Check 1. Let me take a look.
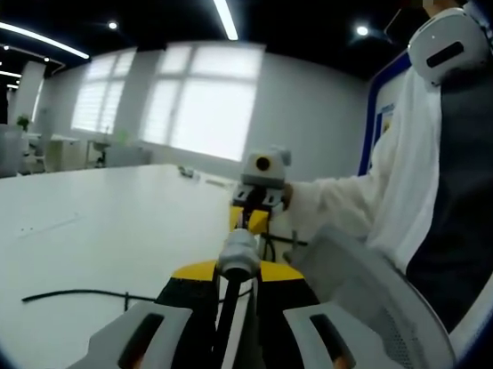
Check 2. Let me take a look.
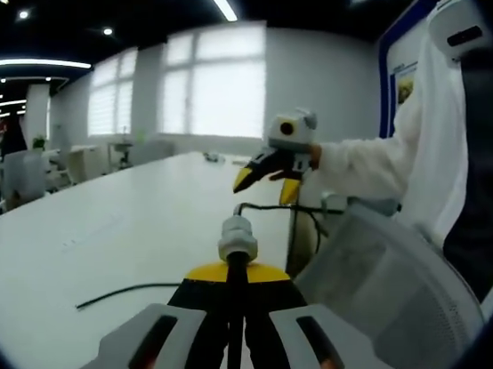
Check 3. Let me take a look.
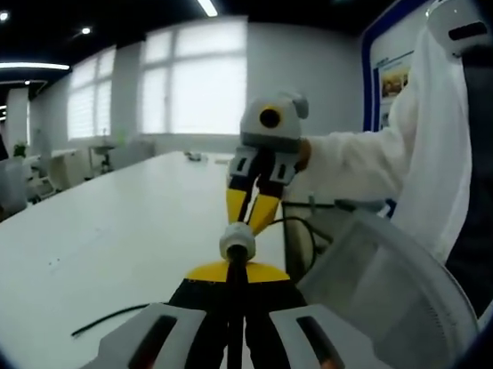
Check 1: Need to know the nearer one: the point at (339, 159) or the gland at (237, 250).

The gland at (237, 250)

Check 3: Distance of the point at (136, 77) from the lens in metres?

2.19 m

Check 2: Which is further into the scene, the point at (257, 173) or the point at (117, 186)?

The point at (117, 186)

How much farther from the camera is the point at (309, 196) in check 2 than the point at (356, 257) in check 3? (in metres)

2.25 m

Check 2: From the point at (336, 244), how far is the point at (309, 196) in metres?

2.33 m

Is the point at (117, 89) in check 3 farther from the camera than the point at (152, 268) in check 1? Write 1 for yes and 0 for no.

1

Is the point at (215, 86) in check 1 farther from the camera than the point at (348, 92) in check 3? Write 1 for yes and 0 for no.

1

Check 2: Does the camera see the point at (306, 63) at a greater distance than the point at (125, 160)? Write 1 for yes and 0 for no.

0

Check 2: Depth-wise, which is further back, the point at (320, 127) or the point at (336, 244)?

The point at (320, 127)

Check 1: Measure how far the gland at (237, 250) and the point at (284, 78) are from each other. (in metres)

2.61 m

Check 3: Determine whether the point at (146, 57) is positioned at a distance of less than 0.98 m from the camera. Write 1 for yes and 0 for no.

0

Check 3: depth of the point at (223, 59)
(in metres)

2.07 m

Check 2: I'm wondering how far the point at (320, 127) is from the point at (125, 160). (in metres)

3.00 m

